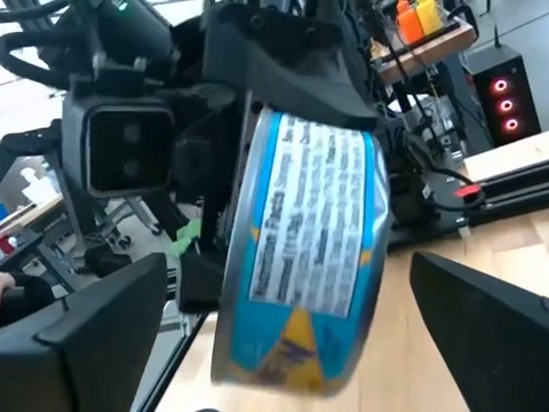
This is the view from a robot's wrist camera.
* **camera-to-pixel (x=145, y=152) distance:** 16.9 cm.
* **depth of pixel (x=248, y=284):** 9.5 cm.
* **pixel (x=14, y=187) camera distance:** 361.3 cm.
* **depth at pixel (x=100, y=158):** 15.7 cm.
